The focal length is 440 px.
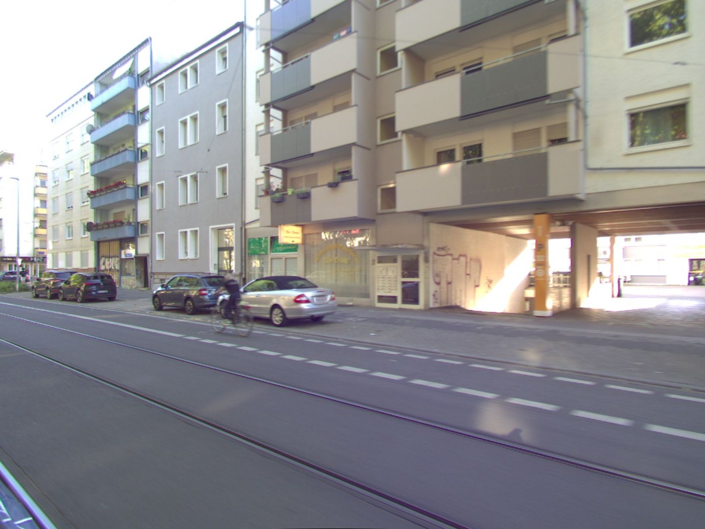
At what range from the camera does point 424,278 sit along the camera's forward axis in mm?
16585

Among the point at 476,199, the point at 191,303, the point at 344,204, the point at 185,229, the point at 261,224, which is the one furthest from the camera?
the point at 185,229

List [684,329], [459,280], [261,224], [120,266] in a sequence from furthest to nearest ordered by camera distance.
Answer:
[120,266] > [261,224] > [459,280] > [684,329]

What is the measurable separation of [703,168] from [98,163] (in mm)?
38269

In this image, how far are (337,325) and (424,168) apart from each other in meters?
6.11

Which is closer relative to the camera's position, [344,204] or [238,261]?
[344,204]

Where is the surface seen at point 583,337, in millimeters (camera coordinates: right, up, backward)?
(5083, -1560, -9898)

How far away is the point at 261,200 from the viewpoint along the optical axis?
76.7ft

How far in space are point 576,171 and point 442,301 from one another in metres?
6.84

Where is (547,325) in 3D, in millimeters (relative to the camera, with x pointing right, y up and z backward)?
(5133, -1562, -11831)

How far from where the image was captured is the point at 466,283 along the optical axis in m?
18.8

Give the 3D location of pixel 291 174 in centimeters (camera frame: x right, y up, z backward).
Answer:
(-301, 427, -2130)

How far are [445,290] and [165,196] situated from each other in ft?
67.1

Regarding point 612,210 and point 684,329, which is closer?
point 684,329

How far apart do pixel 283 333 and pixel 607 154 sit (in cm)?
1033

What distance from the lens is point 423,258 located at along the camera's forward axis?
61.9 ft

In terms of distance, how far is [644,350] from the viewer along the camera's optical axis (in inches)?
335

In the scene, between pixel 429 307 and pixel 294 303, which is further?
pixel 429 307

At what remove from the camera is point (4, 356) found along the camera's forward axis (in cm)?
741

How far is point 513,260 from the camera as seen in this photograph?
23.9m

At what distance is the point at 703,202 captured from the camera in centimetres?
1251

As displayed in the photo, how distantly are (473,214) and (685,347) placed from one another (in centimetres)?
773

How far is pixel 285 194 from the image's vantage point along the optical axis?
21.4 meters
